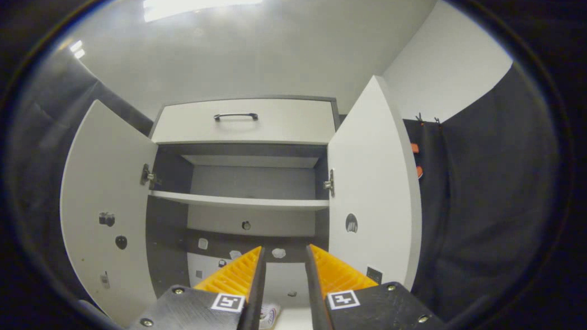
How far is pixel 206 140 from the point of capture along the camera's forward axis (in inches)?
16.47

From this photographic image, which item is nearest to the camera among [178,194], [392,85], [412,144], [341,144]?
[341,144]

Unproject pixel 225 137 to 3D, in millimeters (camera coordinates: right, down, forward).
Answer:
(-171, -80, 424)

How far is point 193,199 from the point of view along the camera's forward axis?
0.389m

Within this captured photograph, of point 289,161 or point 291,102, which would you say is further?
point 289,161

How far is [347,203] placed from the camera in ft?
0.961

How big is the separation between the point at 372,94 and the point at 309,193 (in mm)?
508

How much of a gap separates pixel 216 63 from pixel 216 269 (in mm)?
1976

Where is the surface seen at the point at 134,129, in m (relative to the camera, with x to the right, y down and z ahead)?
(-0.382, -0.104, 0.297)

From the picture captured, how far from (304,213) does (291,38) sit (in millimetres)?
1700

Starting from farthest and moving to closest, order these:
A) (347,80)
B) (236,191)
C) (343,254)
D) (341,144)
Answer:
(347,80) → (236,191) → (341,144) → (343,254)

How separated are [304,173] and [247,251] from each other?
1.327 ft

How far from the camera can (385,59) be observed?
1510mm

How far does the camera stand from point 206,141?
419 mm

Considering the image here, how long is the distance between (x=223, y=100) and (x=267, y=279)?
72.3 cm

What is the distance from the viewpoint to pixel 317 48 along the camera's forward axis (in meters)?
1.433

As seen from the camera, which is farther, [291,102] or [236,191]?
[236,191]

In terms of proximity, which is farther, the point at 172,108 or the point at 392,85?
the point at 392,85

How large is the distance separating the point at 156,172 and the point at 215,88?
183.4 centimetres

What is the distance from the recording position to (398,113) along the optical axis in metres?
0.176

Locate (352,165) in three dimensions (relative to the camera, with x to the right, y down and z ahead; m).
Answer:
(0.098, 0.001, 0.285)

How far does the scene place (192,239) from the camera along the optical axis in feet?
1.882

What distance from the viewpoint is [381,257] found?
0.163 m
